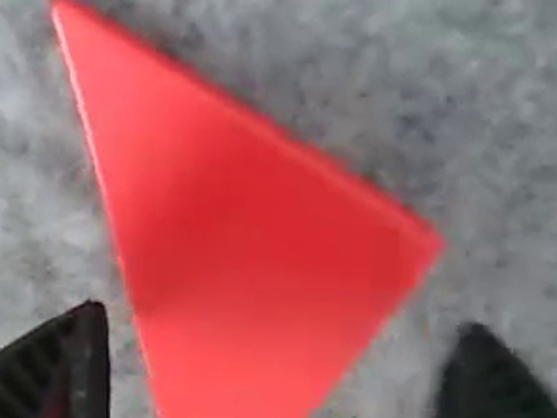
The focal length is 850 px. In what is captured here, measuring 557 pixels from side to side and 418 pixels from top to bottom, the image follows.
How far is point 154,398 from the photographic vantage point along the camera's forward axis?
0.134 m

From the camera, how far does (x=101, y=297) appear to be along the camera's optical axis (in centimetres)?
14.0

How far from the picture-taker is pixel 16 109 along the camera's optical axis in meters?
0.127

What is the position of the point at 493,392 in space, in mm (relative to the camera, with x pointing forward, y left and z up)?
(111, -26, -23)

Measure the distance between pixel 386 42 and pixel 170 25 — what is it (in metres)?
0.033

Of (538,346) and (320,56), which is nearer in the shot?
(320,56)

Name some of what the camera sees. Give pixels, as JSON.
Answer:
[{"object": "red triangle", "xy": [242, 242]}]

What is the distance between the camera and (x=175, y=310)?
12.9 cm

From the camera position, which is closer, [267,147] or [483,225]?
[267,147]

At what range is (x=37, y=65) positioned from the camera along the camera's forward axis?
125 mm

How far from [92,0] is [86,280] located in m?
0.045

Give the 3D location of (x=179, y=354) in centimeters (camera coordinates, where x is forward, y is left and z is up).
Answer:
(13.1, 1.5, -2.2)

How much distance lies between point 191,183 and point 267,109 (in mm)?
19

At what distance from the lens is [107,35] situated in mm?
119

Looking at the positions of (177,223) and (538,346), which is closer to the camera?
(177,223)

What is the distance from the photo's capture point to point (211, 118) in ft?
0.395

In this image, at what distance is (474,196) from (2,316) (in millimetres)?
79

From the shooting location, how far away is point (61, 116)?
128mm
